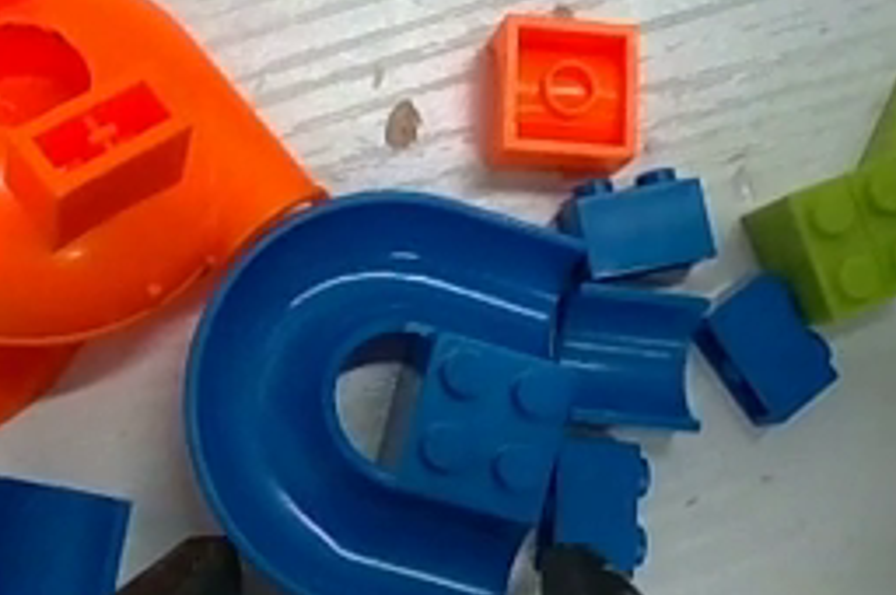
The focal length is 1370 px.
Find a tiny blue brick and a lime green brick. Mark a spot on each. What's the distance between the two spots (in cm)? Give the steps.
Tiny blue brick: at (43, 551), depth ~ 14.5 cm
Lime green brick: at (852, 243), depth ~ 16.1 cm
Gap in the image plane ~ 9.7 cm
Depth gap = 16.1 - 14.5 = 1.6 cm
Total distance = sqrt(gap in the image plane**2 + depth gap**2) = sqrt(9.7**2 + 1.6**2) = 9.8 cm
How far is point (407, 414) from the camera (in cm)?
14.4
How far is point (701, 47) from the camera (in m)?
0.17
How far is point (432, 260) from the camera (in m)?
0.15
